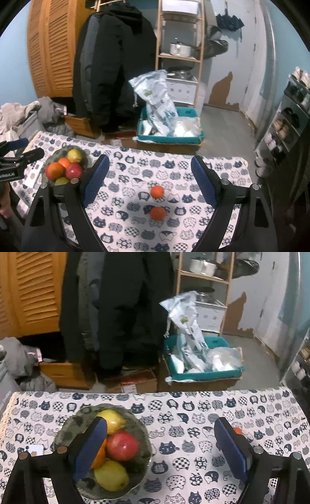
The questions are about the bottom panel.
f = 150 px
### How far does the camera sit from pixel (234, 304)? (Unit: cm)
Estimated at 143.3 cm.

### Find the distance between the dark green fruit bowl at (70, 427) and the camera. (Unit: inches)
I'd estimate 14.5 in.

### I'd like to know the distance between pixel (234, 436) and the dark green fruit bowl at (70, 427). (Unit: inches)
Just about 16.4 in.

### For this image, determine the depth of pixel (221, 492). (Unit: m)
Around 0.260 m.

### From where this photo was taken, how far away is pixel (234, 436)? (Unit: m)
Pixel (234, 436) sits about 0.082 m away.

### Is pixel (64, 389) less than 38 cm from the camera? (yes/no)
no

